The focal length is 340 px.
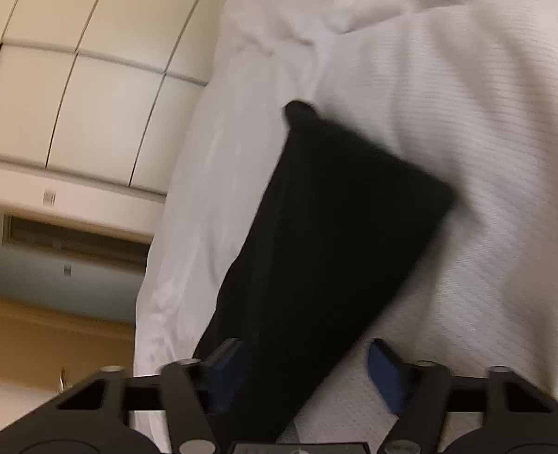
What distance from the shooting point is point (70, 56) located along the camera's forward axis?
1666 mm

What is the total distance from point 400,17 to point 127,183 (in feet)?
7.197

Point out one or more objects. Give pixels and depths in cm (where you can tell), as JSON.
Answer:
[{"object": "doorway", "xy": [50, 252], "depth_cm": 298.5}, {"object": "black garment", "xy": [327, 243]}]

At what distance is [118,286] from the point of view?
3.327 m

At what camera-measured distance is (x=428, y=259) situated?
5.24 inches

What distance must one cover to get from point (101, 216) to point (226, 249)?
6.345 ft

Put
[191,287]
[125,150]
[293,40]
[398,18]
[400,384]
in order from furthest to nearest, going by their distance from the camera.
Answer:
[125,150] → [191,287] → [293,40] → [398,18] → [400,384]

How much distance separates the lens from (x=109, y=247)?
11.238 feet

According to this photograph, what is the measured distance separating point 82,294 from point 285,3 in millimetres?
3635

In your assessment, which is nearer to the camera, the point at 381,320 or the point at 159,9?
the point at 381,320

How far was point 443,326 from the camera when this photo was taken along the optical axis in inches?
4.61

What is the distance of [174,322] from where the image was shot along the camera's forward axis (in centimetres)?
67.7

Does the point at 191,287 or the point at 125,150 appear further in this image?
the point at 125,150

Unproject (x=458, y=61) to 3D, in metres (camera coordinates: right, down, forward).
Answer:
(0.087, -0.086, 0.143)

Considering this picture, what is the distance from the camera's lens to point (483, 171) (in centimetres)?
11.8

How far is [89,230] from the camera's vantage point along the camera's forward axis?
6.920 ft

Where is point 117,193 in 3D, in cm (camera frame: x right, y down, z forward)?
(-104.2, -24.0, 206.2)

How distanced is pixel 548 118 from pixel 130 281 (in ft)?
12.166
